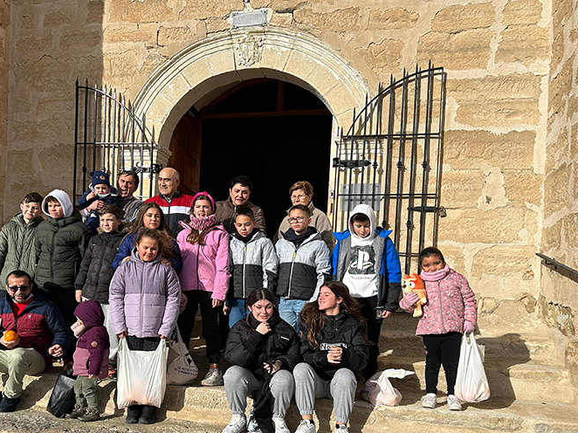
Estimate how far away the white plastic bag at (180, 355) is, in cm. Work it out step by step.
Edges: (175, 326), (175, 384)
Actual span ≈ 38.4 cm
Span in the image = 384 - 326 = 58 px
Focal length ≈ 560 px
Depth = focal length · actual span / span in the image = 560 · 38.4 / 58 = 370.8 cm
